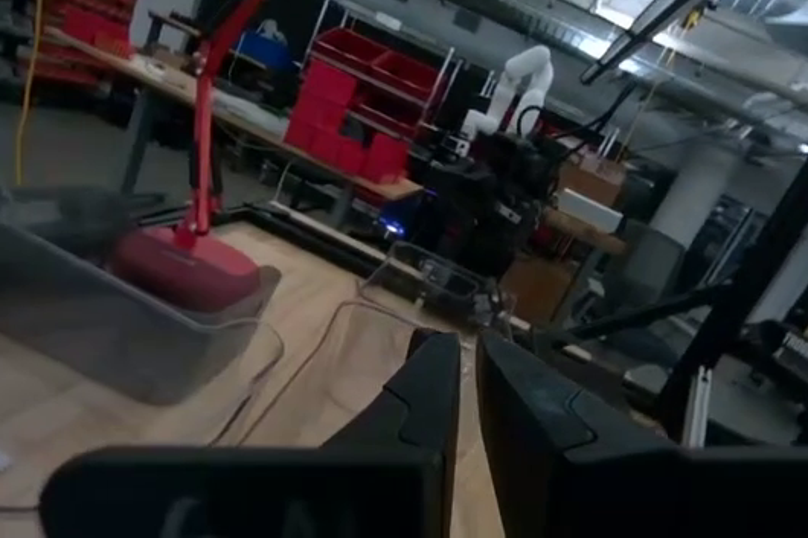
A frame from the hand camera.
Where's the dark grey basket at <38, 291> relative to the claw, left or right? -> left
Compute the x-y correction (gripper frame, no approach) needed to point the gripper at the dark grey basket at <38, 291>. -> 27.0 cm to the left, 7.1 cm down
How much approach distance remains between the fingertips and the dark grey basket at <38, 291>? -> 20.4 cm
